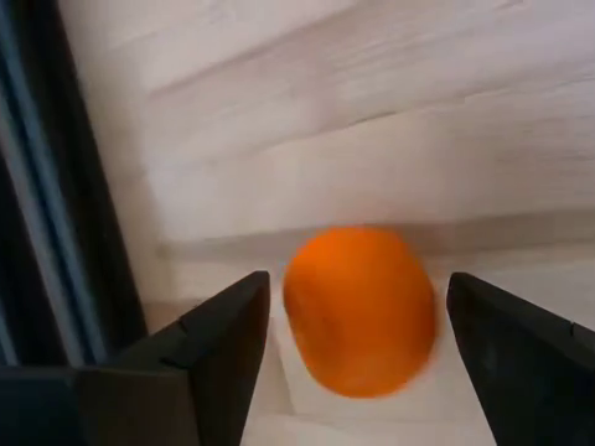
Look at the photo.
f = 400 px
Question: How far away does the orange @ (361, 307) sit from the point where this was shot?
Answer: 9.4 centimetres or so.

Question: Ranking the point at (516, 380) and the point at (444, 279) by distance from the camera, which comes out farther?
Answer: The point at (444, 279), by depth.

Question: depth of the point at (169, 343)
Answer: It's about 6.8 centimetres away.

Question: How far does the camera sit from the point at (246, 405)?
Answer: Close to 8.9 centimetres.

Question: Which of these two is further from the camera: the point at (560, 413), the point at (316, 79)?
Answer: The point at (316, 79) lies farther out.

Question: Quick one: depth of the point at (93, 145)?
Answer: It's about 15.0 centimetres away.

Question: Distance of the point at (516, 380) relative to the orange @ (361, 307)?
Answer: My estimate is 3.5 centimetres.

